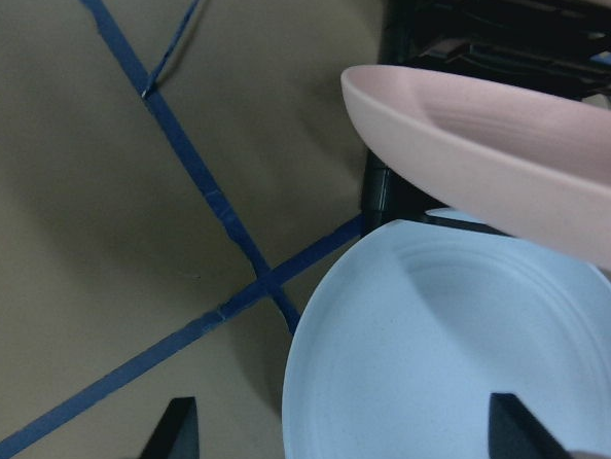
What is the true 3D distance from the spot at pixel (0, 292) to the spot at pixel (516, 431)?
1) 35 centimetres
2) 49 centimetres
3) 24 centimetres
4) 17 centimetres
3
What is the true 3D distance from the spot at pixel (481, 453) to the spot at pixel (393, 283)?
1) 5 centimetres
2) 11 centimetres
2
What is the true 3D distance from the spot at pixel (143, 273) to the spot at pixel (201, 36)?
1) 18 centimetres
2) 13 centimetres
2
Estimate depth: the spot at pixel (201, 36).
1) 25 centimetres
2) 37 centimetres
1
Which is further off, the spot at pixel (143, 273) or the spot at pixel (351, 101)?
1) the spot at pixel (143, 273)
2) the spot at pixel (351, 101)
1
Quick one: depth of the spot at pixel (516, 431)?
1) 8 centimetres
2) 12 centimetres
2
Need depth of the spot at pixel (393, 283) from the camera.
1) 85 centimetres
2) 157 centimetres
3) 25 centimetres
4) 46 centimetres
3
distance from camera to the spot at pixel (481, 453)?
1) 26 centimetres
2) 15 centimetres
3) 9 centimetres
1
